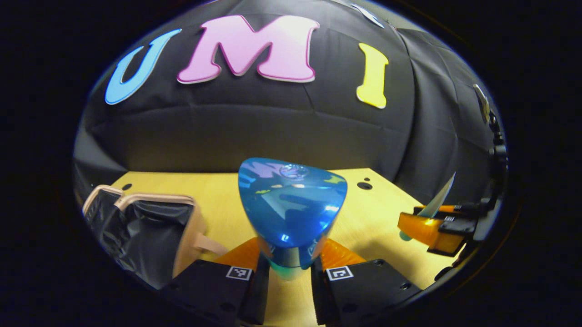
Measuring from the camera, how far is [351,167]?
527mm

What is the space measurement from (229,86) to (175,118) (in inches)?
7.17

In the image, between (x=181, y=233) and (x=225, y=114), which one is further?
(x=225, y=114)

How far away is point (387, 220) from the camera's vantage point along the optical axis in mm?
273

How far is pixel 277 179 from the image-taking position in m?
0.07

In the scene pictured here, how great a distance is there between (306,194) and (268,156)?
370mm

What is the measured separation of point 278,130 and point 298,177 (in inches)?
13.15

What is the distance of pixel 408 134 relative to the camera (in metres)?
0.49

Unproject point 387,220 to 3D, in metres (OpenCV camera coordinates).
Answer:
(0.236, 0.152, 0.275)

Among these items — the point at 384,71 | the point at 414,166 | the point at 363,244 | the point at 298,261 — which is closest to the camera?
the point at 298,261

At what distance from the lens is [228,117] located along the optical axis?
336 millimetres

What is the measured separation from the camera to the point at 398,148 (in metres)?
0.52

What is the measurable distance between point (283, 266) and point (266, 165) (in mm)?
73

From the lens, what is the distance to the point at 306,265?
0.239 feet

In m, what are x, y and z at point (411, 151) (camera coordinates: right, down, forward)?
(0.571, -0.077, 0.510)

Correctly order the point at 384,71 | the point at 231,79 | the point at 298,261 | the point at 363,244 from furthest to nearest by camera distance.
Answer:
1. the point at 384,71
2. the point at 231,79
3. the point at 363,244
4. the point at 298,261

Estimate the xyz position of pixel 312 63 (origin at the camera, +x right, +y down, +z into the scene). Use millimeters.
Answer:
(59, -311, 295)

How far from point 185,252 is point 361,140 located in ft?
1.87

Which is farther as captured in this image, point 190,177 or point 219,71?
point 190,177

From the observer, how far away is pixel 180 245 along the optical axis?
0.381 feet

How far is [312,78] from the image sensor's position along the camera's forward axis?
12.60 inches

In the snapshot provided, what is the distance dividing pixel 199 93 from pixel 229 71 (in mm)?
97
